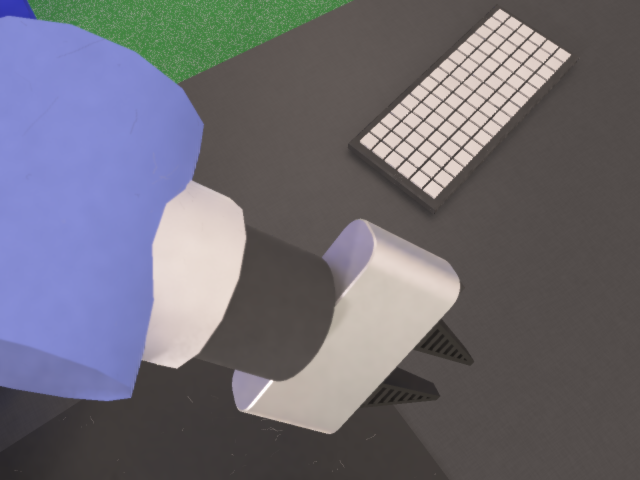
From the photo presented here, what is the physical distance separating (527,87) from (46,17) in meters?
1.38

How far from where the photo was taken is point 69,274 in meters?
0.20

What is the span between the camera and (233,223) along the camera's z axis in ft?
0.88

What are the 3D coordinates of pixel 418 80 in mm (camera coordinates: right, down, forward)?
(122, -197, 799)

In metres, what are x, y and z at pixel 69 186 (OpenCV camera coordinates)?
(-0.082, -0.018, 0.212)

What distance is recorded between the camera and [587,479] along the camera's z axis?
2.036 feet

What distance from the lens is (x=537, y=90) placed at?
798mm

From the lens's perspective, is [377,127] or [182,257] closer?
[182,257]

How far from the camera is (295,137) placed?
2.544 feet

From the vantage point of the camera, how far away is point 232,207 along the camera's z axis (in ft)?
0.90

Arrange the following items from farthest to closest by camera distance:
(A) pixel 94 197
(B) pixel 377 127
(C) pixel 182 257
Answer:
(B) pixel 377 127 → (C) pixel 182 257 → (A) pixel 94 197

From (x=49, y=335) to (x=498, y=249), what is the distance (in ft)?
1.95

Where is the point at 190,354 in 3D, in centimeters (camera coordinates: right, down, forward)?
(-5.3, 4.7, 26.3)

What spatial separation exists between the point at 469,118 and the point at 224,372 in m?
0.41

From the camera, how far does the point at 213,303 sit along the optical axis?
25.4cm

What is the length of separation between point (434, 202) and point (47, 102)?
1.823 ft

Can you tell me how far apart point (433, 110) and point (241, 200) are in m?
0.26

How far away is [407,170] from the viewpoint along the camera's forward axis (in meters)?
0.74

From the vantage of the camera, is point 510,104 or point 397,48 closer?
point 510,104

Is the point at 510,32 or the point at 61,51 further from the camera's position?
the point at 510,32

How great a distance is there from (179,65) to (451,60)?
1.00 m

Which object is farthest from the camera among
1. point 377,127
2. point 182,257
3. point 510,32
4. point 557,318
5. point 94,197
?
point 510,32

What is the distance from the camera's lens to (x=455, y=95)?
787 millimetres
